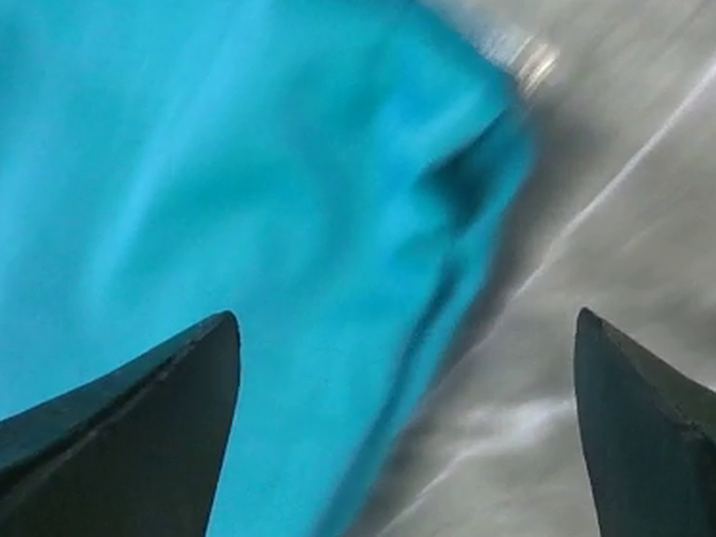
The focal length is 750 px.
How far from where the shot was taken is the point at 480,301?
0.743 feet

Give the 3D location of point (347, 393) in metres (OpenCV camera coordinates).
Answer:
(-0.003, 0.036, 0.222)

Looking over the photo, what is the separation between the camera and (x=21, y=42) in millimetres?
260

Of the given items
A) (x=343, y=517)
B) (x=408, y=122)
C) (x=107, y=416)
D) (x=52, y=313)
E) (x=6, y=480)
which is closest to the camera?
(x=6, y=480)

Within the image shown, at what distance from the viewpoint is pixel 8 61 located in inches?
10.30

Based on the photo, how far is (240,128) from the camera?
21.4 cm

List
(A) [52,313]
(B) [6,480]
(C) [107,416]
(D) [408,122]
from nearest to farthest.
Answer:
(B) [6,480]
(C) [107,416]
(D) [408,122]
(A) [52,313]

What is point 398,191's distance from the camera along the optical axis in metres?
0.20

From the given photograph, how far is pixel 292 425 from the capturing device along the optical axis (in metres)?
0.23

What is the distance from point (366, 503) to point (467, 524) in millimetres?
35

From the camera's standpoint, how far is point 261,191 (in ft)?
0.71

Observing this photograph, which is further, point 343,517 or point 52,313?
point 52,313

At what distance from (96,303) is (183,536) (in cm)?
14.5

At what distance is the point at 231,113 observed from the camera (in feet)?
0.71

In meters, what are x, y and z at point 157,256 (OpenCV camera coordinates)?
(-0.061, -0.004, 0.238)

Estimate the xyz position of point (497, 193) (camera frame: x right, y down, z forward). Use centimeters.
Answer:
(3.7, -2.0, 19.7)

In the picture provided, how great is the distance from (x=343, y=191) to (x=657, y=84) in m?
0.09

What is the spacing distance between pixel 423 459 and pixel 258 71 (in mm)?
131

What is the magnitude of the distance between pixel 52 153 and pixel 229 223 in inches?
2.84

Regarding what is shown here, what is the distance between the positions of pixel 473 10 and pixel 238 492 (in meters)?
0.16

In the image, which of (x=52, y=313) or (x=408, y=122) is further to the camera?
(x=52, y=313)

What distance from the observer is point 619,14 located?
196mm

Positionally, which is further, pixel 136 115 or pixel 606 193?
pixel 136 115
